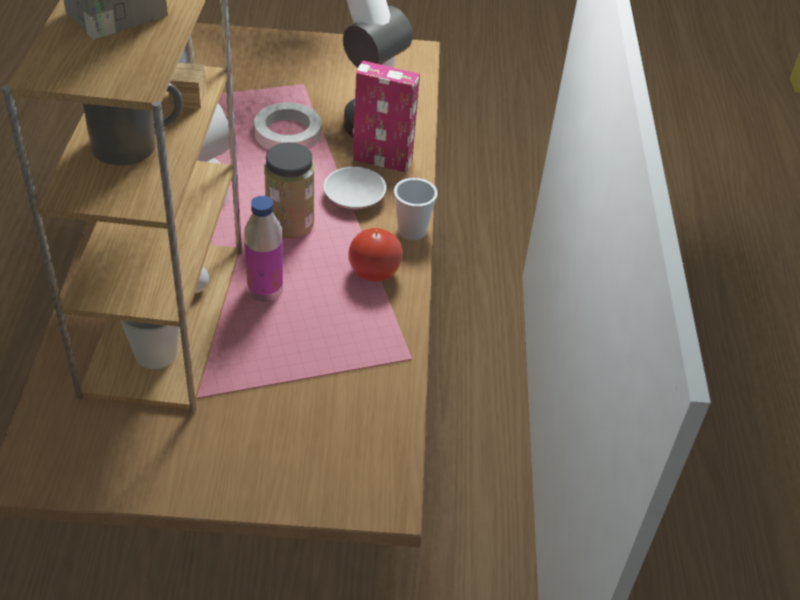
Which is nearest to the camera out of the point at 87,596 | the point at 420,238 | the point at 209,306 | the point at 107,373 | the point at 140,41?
the point at 140,41

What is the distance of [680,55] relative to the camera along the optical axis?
3248 millimetres

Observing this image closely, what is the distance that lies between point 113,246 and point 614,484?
0.716 metres

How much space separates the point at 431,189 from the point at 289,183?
224mm

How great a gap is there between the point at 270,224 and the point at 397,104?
35.4 centimetres

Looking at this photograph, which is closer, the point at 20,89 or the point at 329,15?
the point at 20,89

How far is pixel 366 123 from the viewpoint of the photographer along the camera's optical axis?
1.740 metres

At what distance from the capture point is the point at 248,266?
1517 mm

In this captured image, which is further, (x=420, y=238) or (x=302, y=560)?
(x=302, y=560)

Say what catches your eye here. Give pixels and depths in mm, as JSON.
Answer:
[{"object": "jar", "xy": [291, 187], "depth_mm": 1575}]

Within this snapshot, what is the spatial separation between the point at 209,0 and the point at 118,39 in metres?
2.276

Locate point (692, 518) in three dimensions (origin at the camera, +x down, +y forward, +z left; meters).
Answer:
(0.423, 2.079, -0.567)

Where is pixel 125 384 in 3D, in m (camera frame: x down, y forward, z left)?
(0.112, 1.420, 0.363)

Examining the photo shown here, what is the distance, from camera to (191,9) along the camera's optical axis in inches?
46.89

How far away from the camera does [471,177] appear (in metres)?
2.774

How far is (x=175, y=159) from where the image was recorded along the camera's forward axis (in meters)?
1.255

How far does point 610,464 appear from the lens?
4.685ft

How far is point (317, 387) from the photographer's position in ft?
4.763
